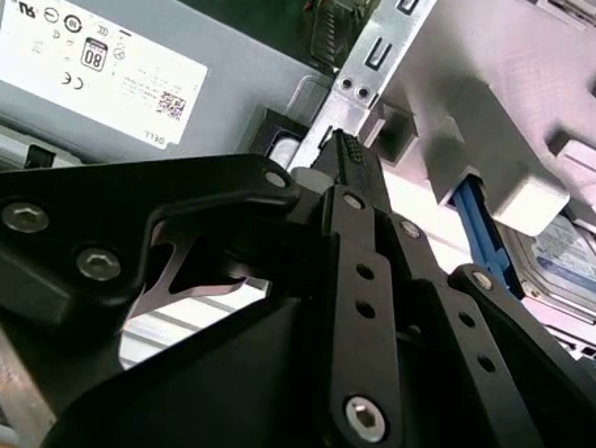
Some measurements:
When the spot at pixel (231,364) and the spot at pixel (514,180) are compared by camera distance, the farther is the spot at pixel (514,180).
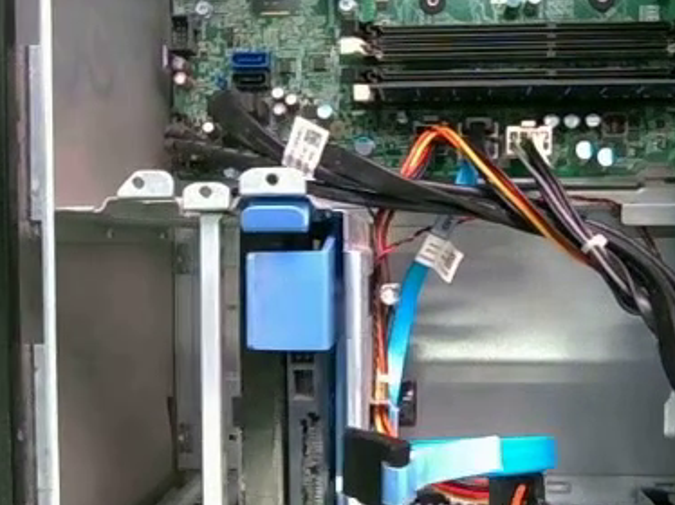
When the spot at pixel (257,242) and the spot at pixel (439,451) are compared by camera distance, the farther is the spot at pixel (257,242).
